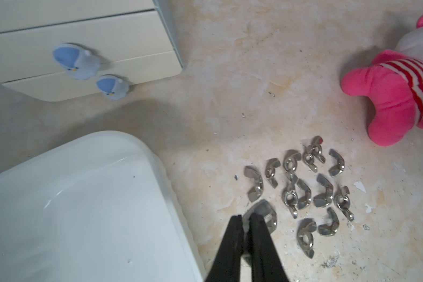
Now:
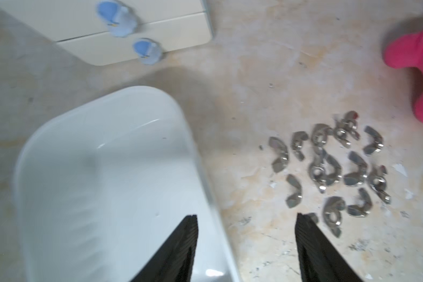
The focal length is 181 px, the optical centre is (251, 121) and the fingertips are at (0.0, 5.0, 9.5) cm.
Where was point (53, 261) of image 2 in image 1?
out of view
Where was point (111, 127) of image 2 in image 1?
[72, 171]
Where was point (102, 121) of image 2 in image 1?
[61, 168]
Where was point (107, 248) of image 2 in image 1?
out of view
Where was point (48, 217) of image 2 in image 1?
out of view
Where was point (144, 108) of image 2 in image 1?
[110, 149]
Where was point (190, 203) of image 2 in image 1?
[164, 244]
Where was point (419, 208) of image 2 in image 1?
[377, 220]
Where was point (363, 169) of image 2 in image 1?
[329, 191]
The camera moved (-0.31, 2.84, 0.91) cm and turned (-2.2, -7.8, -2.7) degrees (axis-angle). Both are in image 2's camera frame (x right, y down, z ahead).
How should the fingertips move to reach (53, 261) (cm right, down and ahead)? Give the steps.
Match in image 1: out of view, so can't triangulate
Depth by eye ≈ 16.8 cm
Right of the camera ≈ -18.6 cm
Down from the camera ≈ 12.3 cm
Offset = (right, down, depth) − fingertips = (-18.6, 12.3, 16.8) − (0.0, 5.0, 9.5) = (-18.6, 7.3, 7.3) cm
Between the fingers? no
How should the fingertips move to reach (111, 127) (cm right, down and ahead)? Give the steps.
Match in image 1: (72, 171)
Lens distortion: small, but non-square pixels can throw off triangulation
Depth by eye ≈ 21.5 cm
Right of the camera = (x − centre x) × depth ÷ focal length = (111 − 251) × 21.5 ÷ 181 = -16.6 cm
Down from the camera = (y − centre y) × depth ÷ focal length = (127 − 121) × 21.5 ÷ 181 = 0.7 cm
Offset = (right, down, depth) − fingertips = (-16.6, 0.7, 21.5) − (0.0, 5.0, 9.5) = (-16.6, -4.3, 12.0) cm
Between the fingers? no
